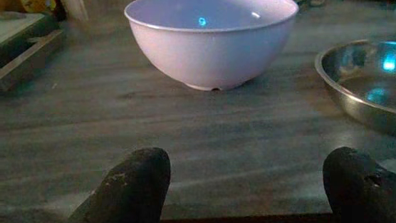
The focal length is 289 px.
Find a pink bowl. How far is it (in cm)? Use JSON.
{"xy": [210, 34], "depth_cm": 20.3}
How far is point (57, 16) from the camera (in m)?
0.432
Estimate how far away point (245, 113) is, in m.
0.230
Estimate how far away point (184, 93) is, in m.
0.249
